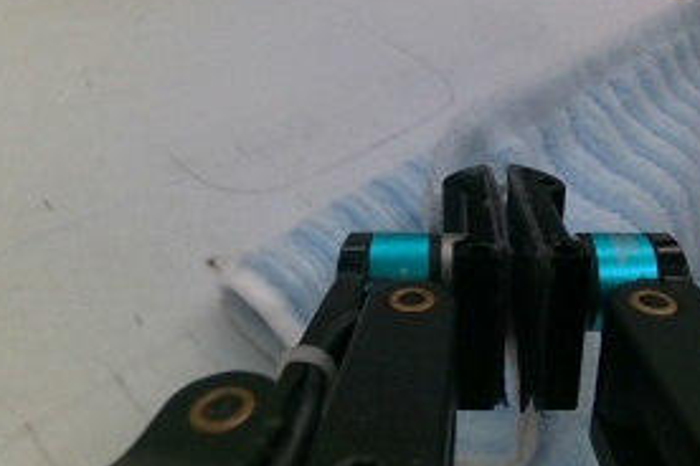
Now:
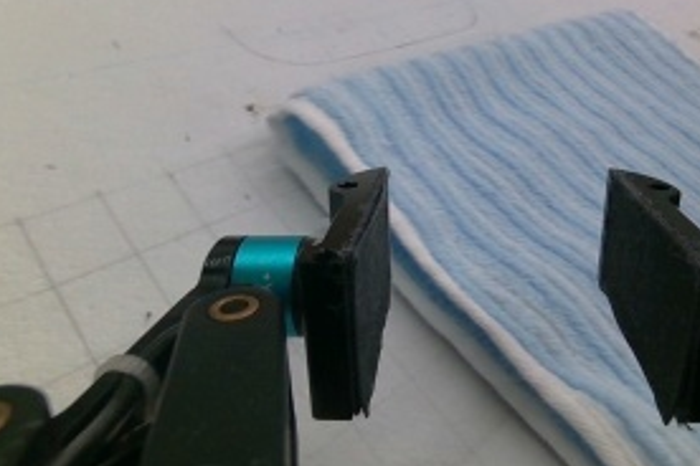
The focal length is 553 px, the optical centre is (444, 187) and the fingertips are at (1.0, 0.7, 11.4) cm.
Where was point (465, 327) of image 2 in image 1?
out of view
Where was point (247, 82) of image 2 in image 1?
[206, 226]
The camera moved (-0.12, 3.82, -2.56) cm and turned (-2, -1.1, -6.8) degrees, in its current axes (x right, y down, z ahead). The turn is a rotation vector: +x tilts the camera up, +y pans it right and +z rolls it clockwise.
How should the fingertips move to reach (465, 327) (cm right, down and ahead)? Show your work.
Match in image 1: out of view, so can't triangulate
Depth by eye ≈ 15.8 cm
Right of the camera = (x - centre x) × depth / focal length = (465 - 444) × 15.8 / 553 = 0.6 cm
Down from the camera = (y - centre y) × depth / focal length = (327 - 187) × 15.8 / 553 = 4.0 cm
From the fingertips = (right, down, depth) - fingertips = (0.6, 4.0, 15.8) - (1.0, 0.7, 11.4) = (-0.4, 3.3, 4.4) cm
Between the fingers? no
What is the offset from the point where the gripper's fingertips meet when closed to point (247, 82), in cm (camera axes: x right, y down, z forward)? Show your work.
Match in image 1: (206, 226)
Lens distortion: small
With the camera's turn undone = (206, 226) rotated by (2, 1.1, 6.8) degrees = (217, 179)
Shift in y = 179 - 82 = 97 px
Pixels from centre = 179 - 187 = -8 px
Depth = (focal length × move down - pixels from centre × move ahead) / shift = (553 × 3.82 - (-8) × (-2.56)) / 97 = (2112.46 - 20.48) / 97 = 2091.98 / 97 = 21.6 cm
Right of the camera = (x - centre x) × depth / focal length = (247 - 444) × 21.6 / 553 = -7.7 cm
Down from the camera = (y - centre y) × depth / focal length = (82 - 187) × 21.6 / 553 = -4.1 cm
From the fingertips = (right, down, depth) - fingertips = (-7.7, -4.1, 21.6) - (1.0, 0.7, 11.4) = (-8.7, -4.8, 10.2) cm
Between the fingers? no
